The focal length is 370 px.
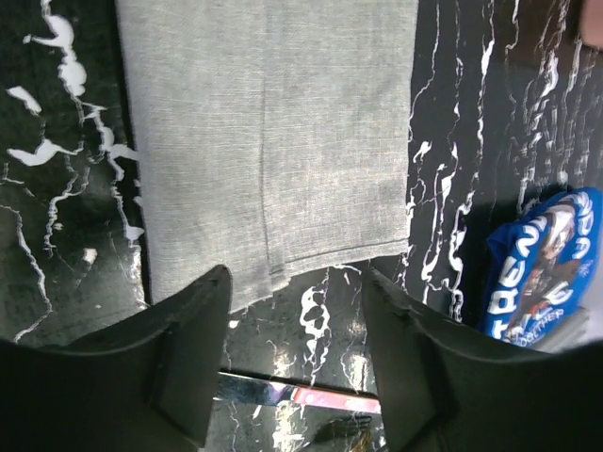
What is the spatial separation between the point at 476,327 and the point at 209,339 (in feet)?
1.252

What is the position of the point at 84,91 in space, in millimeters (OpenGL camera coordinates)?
(-91, 57, -151)

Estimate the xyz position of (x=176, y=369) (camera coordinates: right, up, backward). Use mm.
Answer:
(-29, -32, -83)

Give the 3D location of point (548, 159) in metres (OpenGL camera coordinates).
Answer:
(0.282, 0.080, -0.417)

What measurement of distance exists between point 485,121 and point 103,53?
301 millimetres

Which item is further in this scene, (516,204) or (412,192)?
(516,204)

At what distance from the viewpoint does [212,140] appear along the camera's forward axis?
18.7cm

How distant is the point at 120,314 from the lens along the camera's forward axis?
182 mm

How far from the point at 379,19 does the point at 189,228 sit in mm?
172

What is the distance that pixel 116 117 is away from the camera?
160 mm

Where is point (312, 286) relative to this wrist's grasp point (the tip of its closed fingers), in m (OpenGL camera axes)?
(0.008, -0.020, -0.104)

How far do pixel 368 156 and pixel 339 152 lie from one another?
2.4cm

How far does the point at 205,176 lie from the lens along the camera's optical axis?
0.190 meters

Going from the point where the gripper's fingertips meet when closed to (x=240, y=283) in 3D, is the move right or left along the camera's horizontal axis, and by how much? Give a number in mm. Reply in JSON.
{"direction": "left", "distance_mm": 34}

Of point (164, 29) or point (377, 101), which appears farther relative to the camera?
point (377, 101)

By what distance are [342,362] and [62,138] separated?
240mm

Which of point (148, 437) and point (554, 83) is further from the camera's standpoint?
point (554, 83)

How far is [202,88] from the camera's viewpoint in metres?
0.177

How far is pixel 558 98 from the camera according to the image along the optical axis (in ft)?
1.291

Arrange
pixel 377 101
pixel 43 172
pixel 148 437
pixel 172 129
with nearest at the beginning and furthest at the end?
pixel 148 437 < pixel 43 172 < pixel 172 129 < pixel 377 101

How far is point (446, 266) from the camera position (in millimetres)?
346

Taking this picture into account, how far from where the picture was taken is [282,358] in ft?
0.830

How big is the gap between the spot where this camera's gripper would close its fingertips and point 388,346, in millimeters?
54

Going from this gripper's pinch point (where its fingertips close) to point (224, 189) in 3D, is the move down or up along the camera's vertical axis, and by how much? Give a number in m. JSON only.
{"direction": "up", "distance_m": 0.041}

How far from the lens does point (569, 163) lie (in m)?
0.453

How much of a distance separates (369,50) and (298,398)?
0.801ft

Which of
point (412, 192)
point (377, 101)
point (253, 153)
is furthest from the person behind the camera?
point (412, 192)
